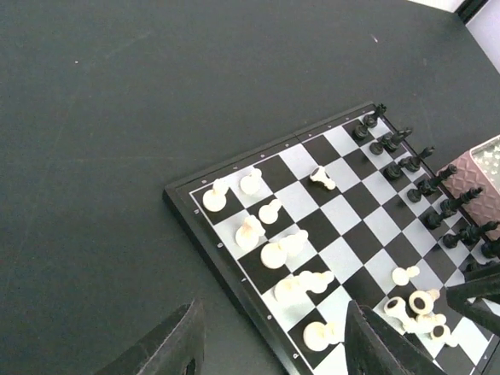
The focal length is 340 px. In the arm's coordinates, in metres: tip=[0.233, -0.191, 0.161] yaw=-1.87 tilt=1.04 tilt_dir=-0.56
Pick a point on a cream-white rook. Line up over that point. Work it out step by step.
Cream-white rook: pixel (215, 196)
Where the gripper would land: (184, 369)
Error right in the picture ≈ 0.002 m
Error up in the picture ≈ 0.118 m
Picture right, in the arm's axes = (cos(yaw), sin(yaw)) = (cos(-1.87), sin(-1.87)) = (-0.295, -0.956)
Picture up, in the arm's axes = (-sin(yaw), cos(yaw)) = (0.956, -0.295)
Move = error right * picture right + error up * picture up = 0.002 * (-0.295, -0.956) + 0.118 * (0.956, -0.295) = (0.112, -0.037) m
Target = tip + move = (0.233, -0.191) + (0.112, -0.037) = (0.345, -0.228) m
Length of the move = sqrt(0.112^2 + (-0.037)^2) = 0.118 m
Lined up before the move (within 0.02 m)? 0.118 >= 0.02, so no
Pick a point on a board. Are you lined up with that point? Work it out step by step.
Board: pixel (367, 231)
Where the gripper would land: (184, 369)
Error right in the picture ≈ 0.146 m
Error up in the picture ≈ 0.120 m
Picture right, in the arm's axes = (cos(yaw), sin(yaw)) = (cos(-1.87), sin(-1.87)) = (-0.295, -0.956)
Picture up, in the arm's axes = (-sin(yaw), cos(yaw)) = (0.956, -0.295)
Move = error right * picture right + error up * picture up = 0.146 * (-0.295, -0.956) + 0.120 * (0.956, -0.295) = (0.072, -0.175) m
Target = tip + move = (0.233, -0.191) + (0.072, -0.175) = (0.305, -0.366) m
Length of the move = sqrt(0.072^2 + (-0.175)^2) = 0.189 m
Lined up (within 0.02 m)? 0.189 >= 0.02, so no
